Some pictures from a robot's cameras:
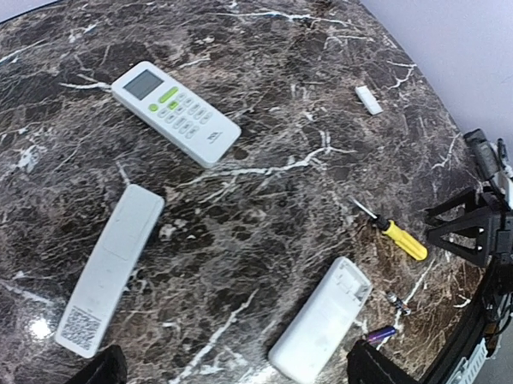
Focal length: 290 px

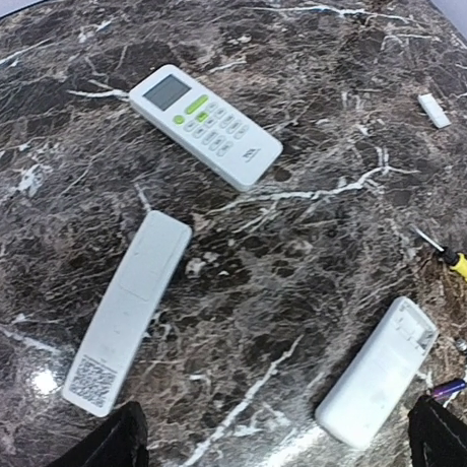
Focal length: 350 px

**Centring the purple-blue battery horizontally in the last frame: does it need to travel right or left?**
left

